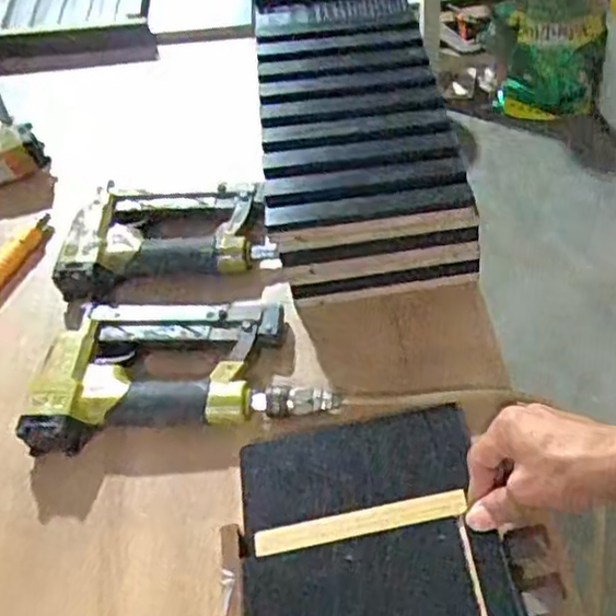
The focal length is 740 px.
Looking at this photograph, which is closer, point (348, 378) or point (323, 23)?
point (348, 378)

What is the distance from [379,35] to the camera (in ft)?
2.578

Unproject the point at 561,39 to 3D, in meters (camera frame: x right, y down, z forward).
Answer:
(0.759, -0.805, 2.114)

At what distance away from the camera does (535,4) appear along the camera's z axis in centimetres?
249.0

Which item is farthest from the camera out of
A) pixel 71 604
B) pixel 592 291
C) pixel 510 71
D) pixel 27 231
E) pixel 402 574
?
pixel 510 71

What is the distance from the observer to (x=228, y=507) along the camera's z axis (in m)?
0.581

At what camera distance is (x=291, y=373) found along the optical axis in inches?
26.01

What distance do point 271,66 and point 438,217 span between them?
0.880 ft

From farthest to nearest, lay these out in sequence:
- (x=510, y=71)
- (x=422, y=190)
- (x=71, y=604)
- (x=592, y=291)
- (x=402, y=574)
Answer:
1. (x=510, y=71)
2. (x=592, y=291)
3. (x=422, y=190)
4. (x=71, y=604)
5. (x=402, y=574)

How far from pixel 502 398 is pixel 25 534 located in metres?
0.381

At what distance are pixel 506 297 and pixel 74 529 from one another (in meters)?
1.467

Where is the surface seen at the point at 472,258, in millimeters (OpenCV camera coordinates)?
(154, -46, 677)

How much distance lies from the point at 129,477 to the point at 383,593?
22.8cm

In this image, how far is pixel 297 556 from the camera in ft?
1.692

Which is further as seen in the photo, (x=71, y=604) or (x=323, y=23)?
(x=323, y=23)

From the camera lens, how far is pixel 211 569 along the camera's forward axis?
0.554 meters

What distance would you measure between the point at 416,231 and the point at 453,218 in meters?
0.035

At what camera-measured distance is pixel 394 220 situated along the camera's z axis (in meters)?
0.628

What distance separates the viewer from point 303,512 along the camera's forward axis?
0.559 m

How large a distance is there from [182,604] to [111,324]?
25.4cm

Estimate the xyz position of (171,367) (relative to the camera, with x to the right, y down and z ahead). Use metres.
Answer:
(-0.116, 0.051, 0.673)

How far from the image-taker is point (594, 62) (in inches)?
87.91

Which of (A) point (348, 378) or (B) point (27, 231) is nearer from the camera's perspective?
(A) point (348, 378)
